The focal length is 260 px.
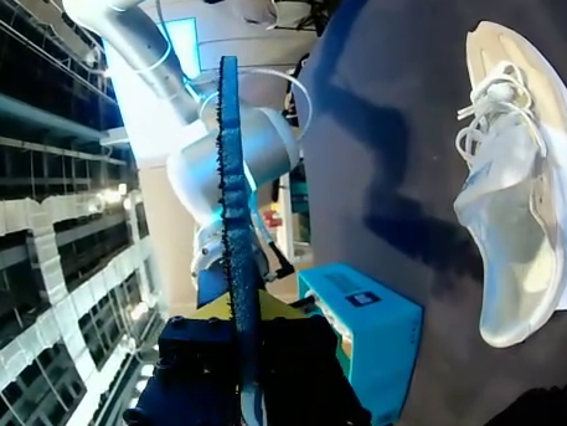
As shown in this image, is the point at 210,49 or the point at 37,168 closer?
the point at 210,49

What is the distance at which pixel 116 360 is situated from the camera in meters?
4.65

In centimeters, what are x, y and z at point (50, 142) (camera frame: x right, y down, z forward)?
(-475.3, -137.8, 365.8)

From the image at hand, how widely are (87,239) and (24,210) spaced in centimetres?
202.4

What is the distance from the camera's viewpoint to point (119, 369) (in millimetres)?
4675

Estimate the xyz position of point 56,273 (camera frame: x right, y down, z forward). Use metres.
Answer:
(-4.076, 1.250, 3.383)

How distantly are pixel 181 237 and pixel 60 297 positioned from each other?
3.51 meters

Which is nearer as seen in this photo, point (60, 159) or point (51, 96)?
point (51, 96)

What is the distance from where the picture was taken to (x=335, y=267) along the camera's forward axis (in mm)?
702

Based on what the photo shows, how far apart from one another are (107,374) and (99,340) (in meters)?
0.88

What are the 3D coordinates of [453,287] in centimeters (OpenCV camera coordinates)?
(25.4, 11.3, 31.8)

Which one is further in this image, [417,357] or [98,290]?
[98,290]

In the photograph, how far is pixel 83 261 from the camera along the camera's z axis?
14.713 ft

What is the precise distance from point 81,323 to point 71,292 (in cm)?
84.4

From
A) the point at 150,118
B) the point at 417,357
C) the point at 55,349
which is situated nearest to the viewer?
the point at 417,357

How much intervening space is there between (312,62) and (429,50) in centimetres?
53.0

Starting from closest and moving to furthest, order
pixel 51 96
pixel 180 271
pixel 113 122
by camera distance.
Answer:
pixel 180 271, pixel 51 96, pixel 113 122

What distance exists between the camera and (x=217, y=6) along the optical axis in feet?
5.12

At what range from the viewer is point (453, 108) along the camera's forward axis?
278 mm

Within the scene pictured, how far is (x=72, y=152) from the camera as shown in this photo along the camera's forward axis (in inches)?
168.63

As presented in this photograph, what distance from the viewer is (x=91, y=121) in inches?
180.43

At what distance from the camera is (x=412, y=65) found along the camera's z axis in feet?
1.08

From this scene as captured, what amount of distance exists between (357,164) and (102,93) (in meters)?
6.81
